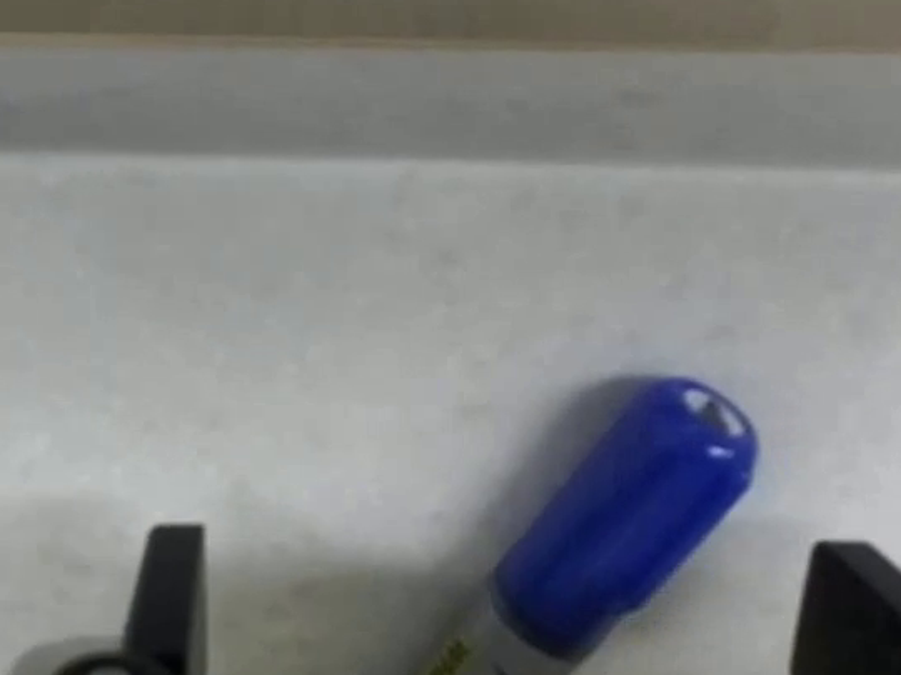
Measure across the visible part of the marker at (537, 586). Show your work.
Real size ≈ 1.7 cm
Edge pixels: (501, 558), (602, 639)
Size in the image = √((602 − 501)² + (639 − 558)²) = 129 px
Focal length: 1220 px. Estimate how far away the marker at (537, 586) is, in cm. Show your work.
Distance from the camera = focal length × real size ÷ size in the image = 1220 × 1.7 ÷ 129 = 16.1 cm
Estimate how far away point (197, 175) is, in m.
0.15
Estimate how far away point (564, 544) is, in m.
0.16
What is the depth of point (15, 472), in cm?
17.7
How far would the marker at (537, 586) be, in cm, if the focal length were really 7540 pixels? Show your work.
Distance from the camera = focal length × real size ÷ size in the image = 7540 × 1.7 ÷ 129 = 99.4 cm
